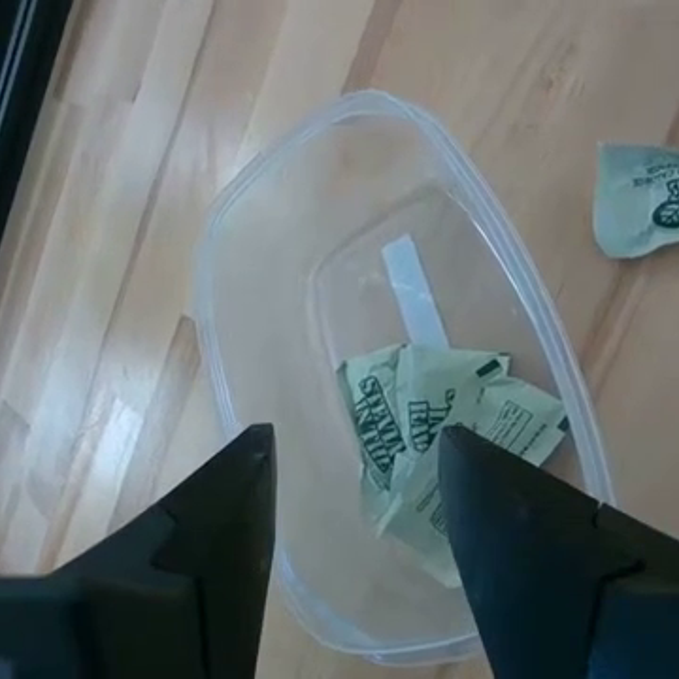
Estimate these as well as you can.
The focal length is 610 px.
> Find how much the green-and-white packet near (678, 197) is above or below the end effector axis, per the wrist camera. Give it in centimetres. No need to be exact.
4 centimetres up
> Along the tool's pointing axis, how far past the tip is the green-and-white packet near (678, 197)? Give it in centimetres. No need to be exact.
~6 centimetres
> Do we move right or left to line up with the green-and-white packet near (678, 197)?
right
